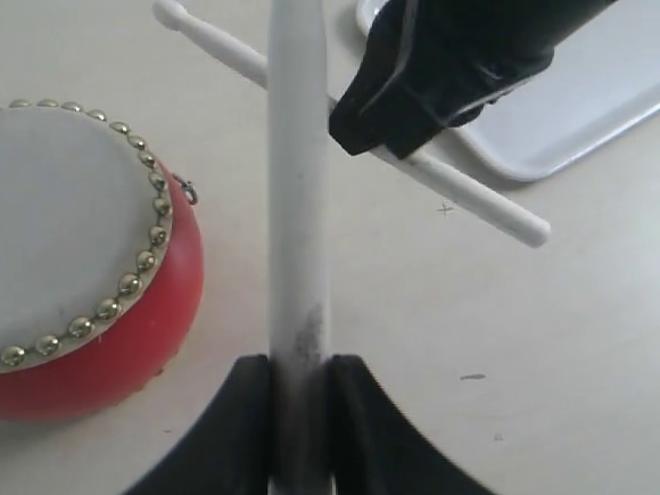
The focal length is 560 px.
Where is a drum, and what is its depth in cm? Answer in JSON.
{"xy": [66, 249], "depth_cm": 21.5}
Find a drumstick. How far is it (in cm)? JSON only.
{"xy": [434, 173], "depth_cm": 21.9}
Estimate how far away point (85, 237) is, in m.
0.22
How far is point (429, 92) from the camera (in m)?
0.17
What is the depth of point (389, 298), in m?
0.33
